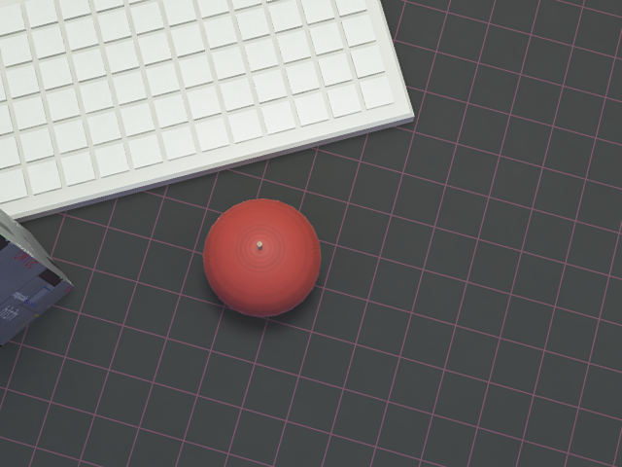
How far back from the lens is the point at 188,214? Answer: 61.4 cm or so.
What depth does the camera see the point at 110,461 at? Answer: About 58.7 cm from the camera.
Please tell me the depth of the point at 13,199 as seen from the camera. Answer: Somewhere near 59.8 cm.
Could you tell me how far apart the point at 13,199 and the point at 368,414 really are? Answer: They're about 22.7 cm apart.
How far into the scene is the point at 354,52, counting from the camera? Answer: Roughly 61.5 cm from the viewpoint.
